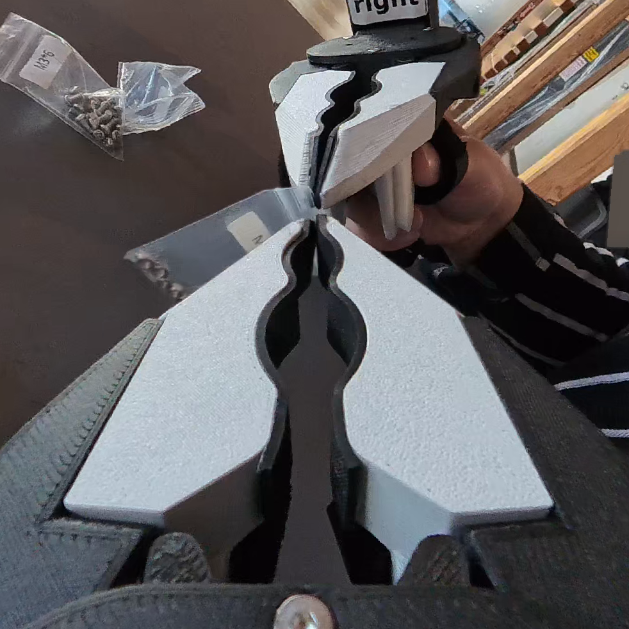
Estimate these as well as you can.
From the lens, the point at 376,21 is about 25.1 cm away.
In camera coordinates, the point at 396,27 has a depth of 25.0 cm.
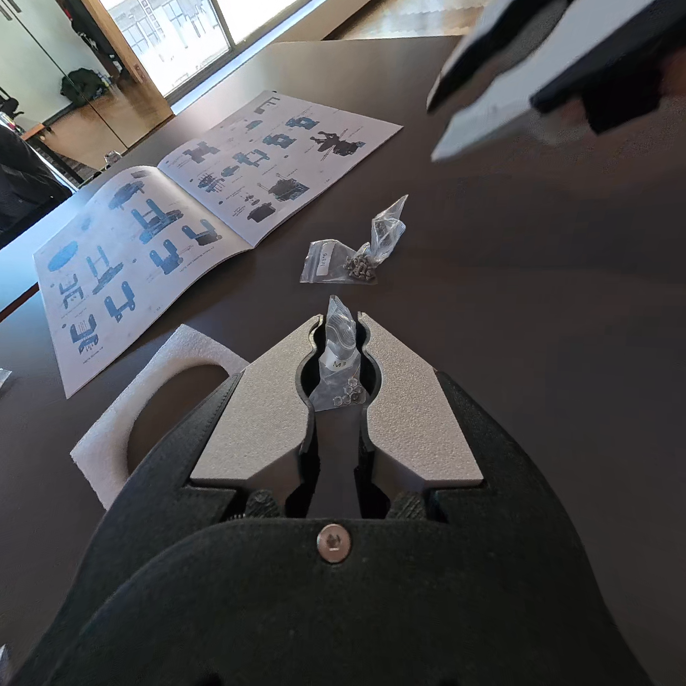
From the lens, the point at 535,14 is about 14.5 cm away.
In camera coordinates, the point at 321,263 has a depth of 22.4 cm.
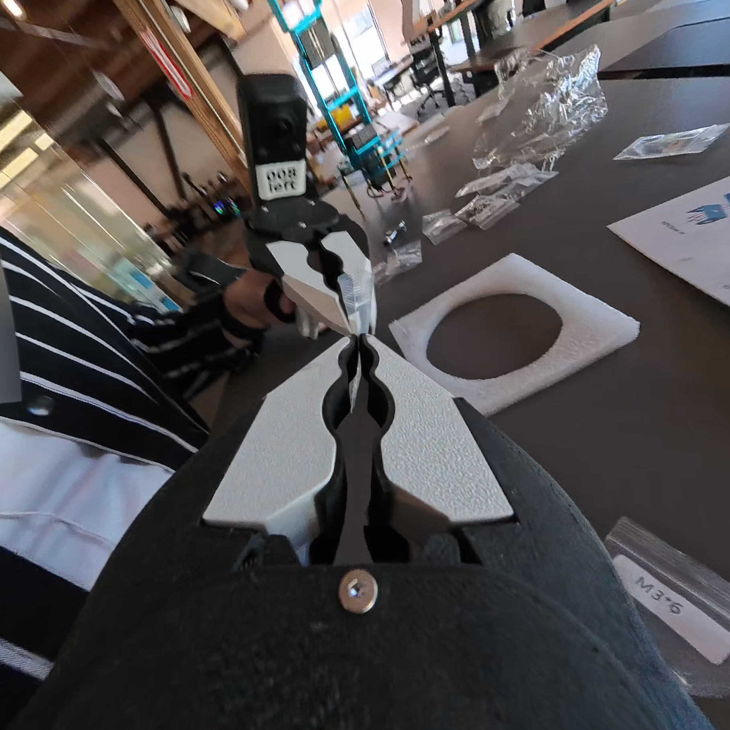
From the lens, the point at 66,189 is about 293.9 cm away.
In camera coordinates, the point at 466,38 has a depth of 315.0 cm.
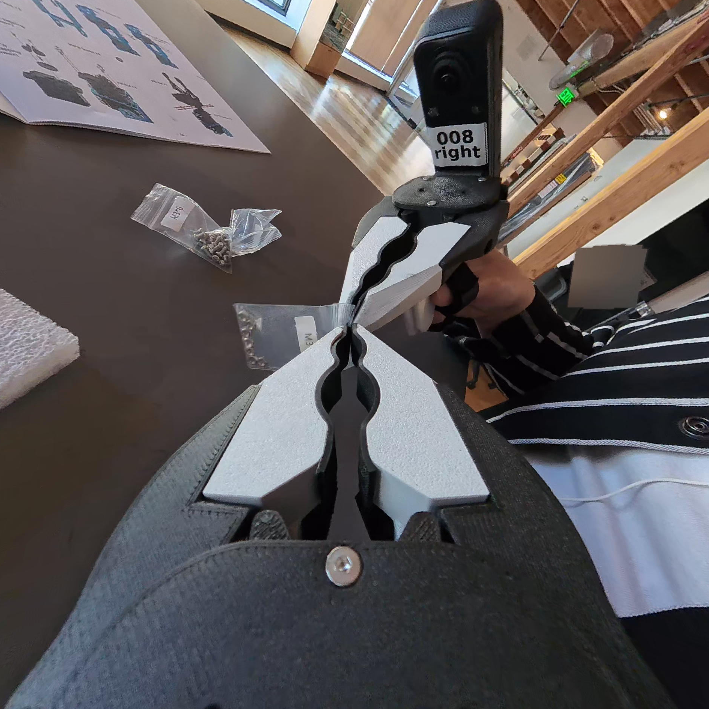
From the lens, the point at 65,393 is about 12.0 cm away.
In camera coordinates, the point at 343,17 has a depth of 469.2 cm.
